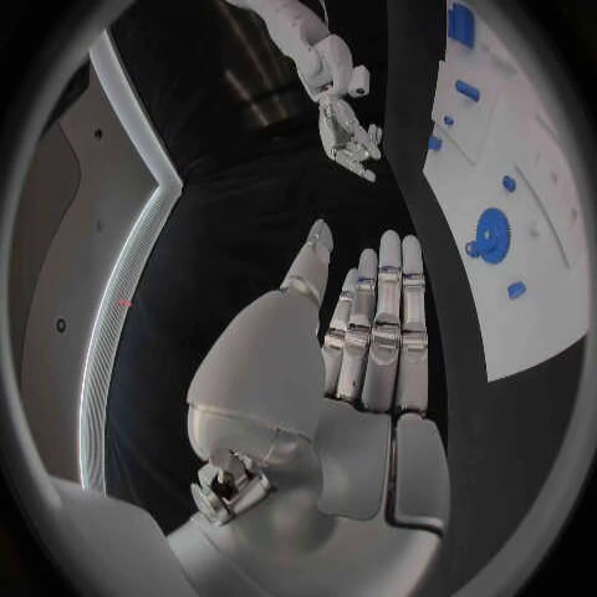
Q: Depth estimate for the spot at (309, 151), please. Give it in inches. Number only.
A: 43.8
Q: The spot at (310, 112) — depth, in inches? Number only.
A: 38.6
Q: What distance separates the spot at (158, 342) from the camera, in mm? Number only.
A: 764
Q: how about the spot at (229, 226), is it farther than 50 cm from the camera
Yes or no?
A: Yes.
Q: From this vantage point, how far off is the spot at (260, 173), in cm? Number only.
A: 111.0
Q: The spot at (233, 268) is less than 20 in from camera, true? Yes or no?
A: No.
